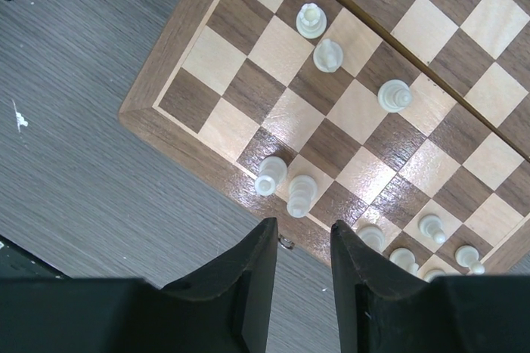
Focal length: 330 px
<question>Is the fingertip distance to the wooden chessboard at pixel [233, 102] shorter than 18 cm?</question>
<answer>Yes</answer>
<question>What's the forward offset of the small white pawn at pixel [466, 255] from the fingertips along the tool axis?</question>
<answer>2.7 cm</answer>
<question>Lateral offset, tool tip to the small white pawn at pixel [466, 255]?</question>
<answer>Right 11.5 cm</answer>
